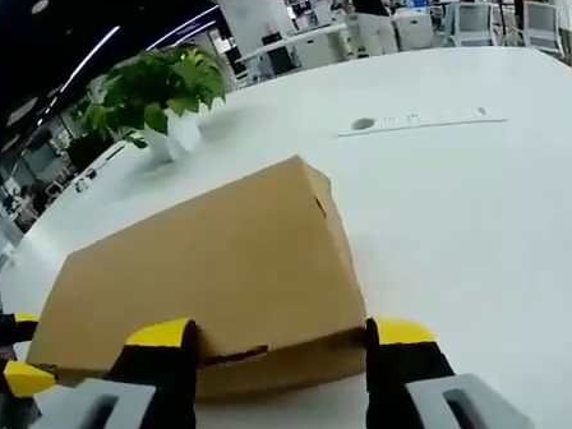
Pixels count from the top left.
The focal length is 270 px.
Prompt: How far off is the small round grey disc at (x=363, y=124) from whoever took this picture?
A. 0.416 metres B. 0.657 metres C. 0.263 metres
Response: A

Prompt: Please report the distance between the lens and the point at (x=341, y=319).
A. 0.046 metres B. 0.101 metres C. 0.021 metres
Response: B

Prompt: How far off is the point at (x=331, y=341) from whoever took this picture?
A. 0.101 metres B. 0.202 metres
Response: A

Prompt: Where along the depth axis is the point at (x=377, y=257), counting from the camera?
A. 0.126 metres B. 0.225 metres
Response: B

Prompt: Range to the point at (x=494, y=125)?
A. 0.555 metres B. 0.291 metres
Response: B

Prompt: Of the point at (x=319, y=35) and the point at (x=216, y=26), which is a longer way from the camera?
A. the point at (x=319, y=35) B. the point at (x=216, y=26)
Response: B

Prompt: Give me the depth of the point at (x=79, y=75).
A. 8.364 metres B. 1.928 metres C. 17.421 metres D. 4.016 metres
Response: D

